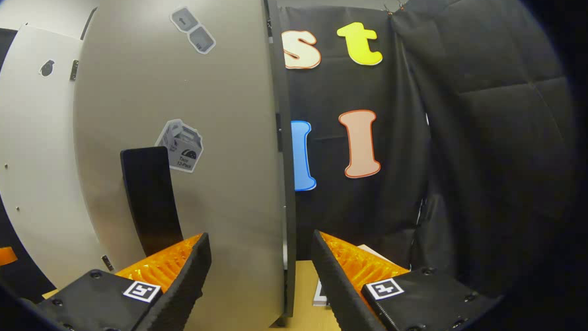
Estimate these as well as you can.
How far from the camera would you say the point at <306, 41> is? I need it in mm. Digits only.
789
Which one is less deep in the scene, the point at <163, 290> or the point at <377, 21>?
point at <163, 290>
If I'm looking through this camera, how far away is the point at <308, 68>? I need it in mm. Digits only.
811
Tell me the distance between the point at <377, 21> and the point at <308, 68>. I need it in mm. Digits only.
554
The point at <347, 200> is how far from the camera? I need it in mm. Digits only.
902
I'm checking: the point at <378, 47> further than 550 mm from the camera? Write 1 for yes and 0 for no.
1
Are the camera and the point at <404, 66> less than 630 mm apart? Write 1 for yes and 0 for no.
0
